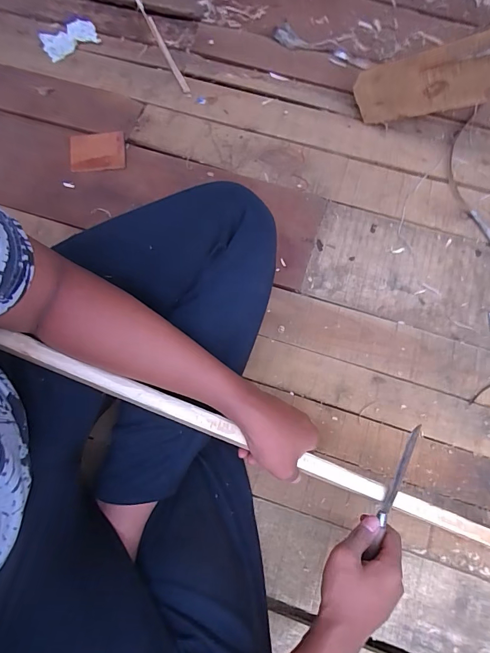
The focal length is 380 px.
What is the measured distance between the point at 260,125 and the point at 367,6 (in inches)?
17.43

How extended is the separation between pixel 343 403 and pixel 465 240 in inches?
14.91

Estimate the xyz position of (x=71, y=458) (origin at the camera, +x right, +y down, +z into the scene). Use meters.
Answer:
(-0.236, 0.180, 0.512)

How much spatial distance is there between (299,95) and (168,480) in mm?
771

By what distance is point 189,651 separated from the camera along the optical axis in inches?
14.81

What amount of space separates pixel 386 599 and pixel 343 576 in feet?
0.165

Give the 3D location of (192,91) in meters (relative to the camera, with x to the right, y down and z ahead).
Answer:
(-0.111, -0.492, 0.789)

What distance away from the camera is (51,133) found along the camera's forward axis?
0.757 m

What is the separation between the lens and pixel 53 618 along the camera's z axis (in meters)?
0.438

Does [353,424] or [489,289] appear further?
[489,289]

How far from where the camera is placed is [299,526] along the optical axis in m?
0.535

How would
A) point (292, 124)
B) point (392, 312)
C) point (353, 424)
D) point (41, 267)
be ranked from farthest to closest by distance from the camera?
point (292, 124) → point (392, 312) → point (353, 424) → point (41, 267)

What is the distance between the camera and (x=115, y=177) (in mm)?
719

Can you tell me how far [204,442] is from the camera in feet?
1.678

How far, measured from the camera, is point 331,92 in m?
0.779

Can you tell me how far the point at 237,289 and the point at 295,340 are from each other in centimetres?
21.1

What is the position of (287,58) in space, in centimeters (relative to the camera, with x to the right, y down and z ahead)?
(9.1, -57.0, 79.9)

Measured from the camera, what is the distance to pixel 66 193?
0.713 metres

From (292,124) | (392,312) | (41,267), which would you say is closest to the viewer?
(41,267)

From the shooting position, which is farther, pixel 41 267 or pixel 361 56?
pixel 361 56

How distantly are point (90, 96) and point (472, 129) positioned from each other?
0.784 meters

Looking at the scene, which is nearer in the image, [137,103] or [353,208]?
[353,208]

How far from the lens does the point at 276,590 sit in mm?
519
